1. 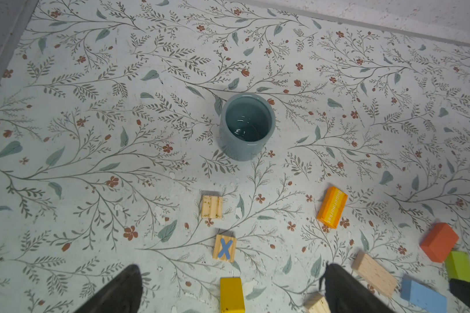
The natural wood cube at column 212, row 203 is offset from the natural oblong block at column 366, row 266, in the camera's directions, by 0.233 metres to the left, 0.091 metres up and 0.006 metres back.
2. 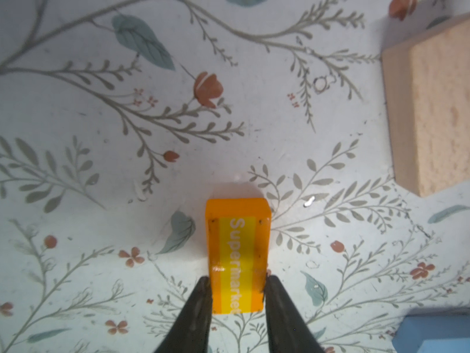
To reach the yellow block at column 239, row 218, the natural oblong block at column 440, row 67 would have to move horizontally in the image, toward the left.
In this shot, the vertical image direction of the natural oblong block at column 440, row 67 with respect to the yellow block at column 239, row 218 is up.
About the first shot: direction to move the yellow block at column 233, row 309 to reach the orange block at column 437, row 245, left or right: right
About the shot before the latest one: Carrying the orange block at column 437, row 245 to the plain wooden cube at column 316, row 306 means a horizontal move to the left in the frame.
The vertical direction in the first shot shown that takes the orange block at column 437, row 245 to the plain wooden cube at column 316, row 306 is down.
